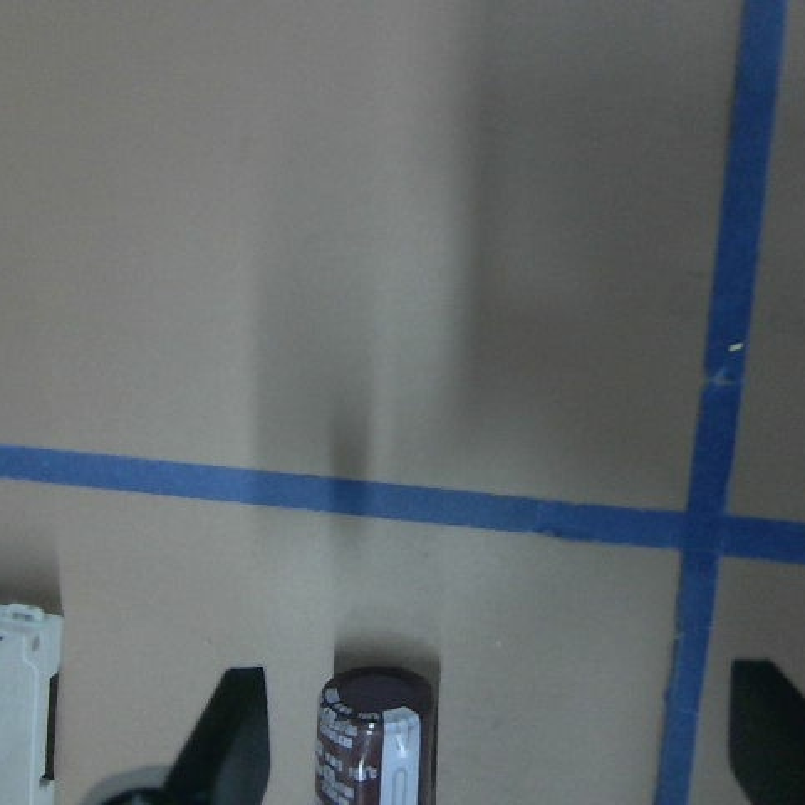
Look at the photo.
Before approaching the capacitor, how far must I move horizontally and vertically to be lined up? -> Left: 1 in and down: 1 in
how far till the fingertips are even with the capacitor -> 1 in
